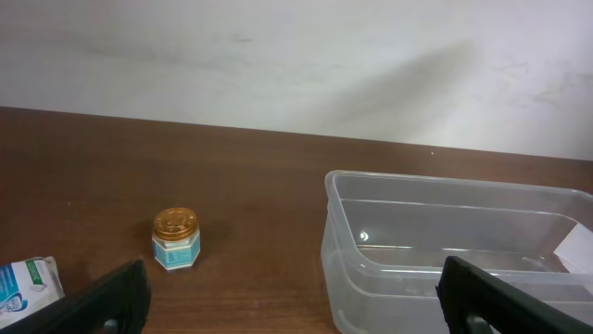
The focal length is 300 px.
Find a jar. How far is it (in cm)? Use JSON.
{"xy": [176, 230], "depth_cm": 27.6}
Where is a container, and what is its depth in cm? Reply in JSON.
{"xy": [406, 221], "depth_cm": 35.0}
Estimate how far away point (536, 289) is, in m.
0.23
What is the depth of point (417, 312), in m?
0.24
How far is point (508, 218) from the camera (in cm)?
35.8
